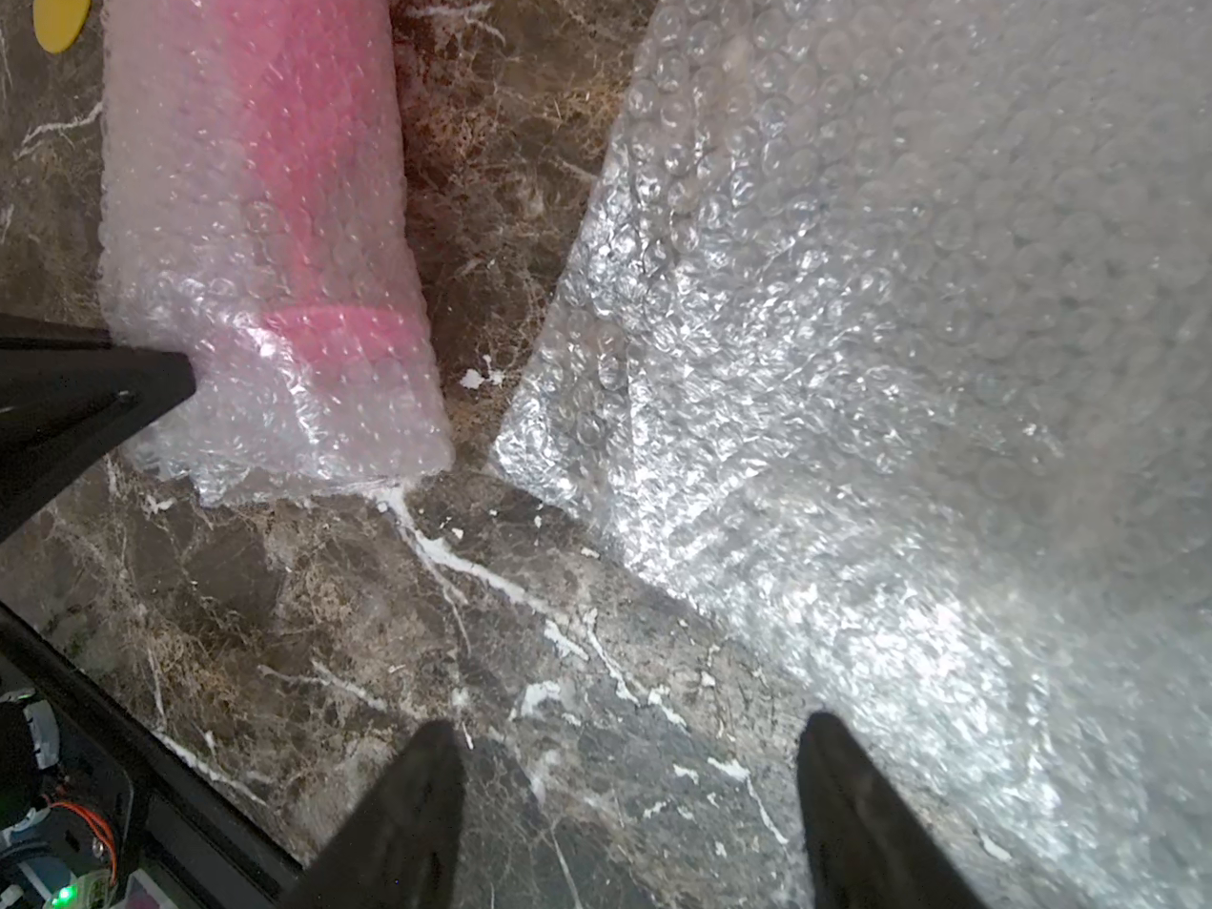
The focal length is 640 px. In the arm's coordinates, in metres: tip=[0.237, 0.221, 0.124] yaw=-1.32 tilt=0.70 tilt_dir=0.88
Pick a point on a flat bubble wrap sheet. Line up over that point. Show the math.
Flat bubble wrap sheet: at (1102, 312)
Where the gripper would land: (791, 601)
Error right in the picture ≈ 0.077 m
Error up in the picture ≈ 0.072 m
Picture right, in the arm's axes = (cos(yaw), sin(yaw)) = (cos(-1.32), sin(-1.32)) = (0.248, -0.969)
Picture up, in the arm's axes = (-sin(yaw), cos(yaw)) = (0.969, 0.248)
Move = error right * picture right + error up * picture up = 0.077 * (0.248, -0.969) + 0.072 * (0.969, 0.248) = (0.089, -0.057) m
Target = tip + move = (0.237, 0.221) + (0.089, -0.057) = (0.326, 0.164) m
Length of the move = sqrt(0.089^2 + (-0.057)^2) = 0.106 m
Lined up before the move (within 0.02 m)? 0.106 >= 0.02, so no
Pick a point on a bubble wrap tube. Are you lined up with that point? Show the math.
Bubble wrap tube: at (270, 114)
Where the gripper would land: (791, 601)
Error right in the picture ≈ -0.152 m
Error up in the picture ≈ 0.142 m
Picture right, in the arm's axes = (cos(yaw), sin(yaw)) = (cos(-1.32), sin(-1.32)) = (0.248, -0.969)
Picture up, in the arm's axes = (-sin(yaw), cos(yaw)) = (0.969, 0.248)
Move = error right * picture right + error up * picture up = -0.152 * (0.248, -0.969) + 0.142 * (0.969, 0.248) = (0.100, 0.183) m
Target = tip + move = (0.237, 0.221) + (0.100, 0.183) = (0.337, 0.404) m
Length of the move = sqrt(0.100^2 + 0.183^2) = 0.209 m
Lined up (within 0.02 m)? 0.209 >= 0.02, so no
